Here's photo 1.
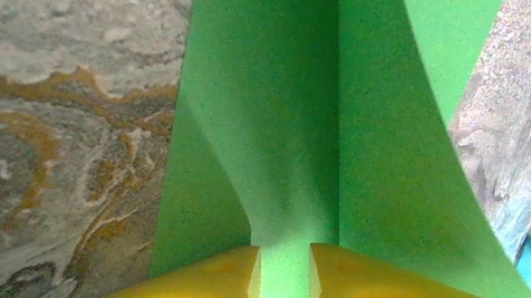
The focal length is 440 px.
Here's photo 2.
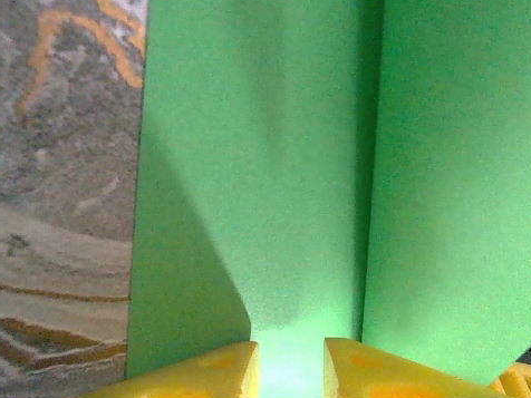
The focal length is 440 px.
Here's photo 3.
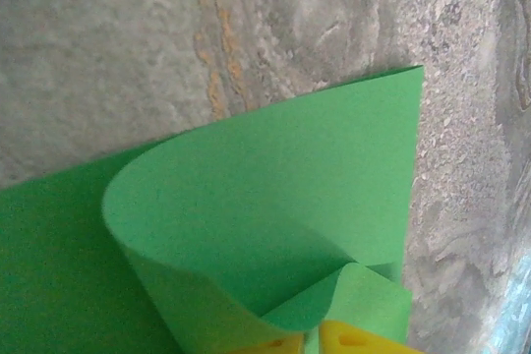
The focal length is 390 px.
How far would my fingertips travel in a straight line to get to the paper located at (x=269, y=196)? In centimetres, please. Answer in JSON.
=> {"estimate_cm": 4.1}
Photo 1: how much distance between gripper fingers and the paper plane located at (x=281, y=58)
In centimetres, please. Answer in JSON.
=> {"estimate_cm": 4.7}
